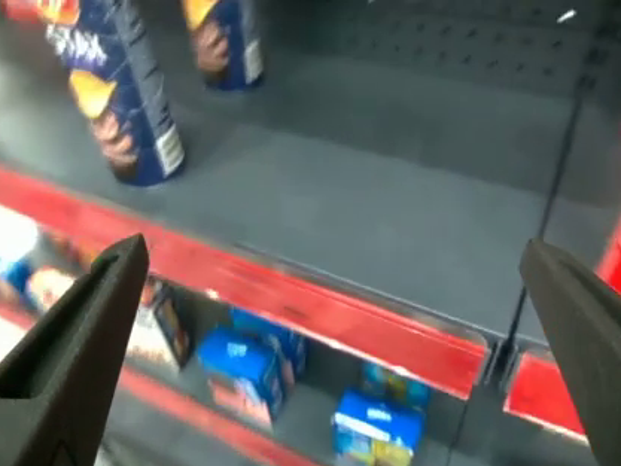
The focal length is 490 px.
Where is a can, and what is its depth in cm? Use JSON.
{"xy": [94, 27], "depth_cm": 31.3}
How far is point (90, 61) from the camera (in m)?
0.332
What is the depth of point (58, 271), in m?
0.892
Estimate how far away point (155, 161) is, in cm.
39.6
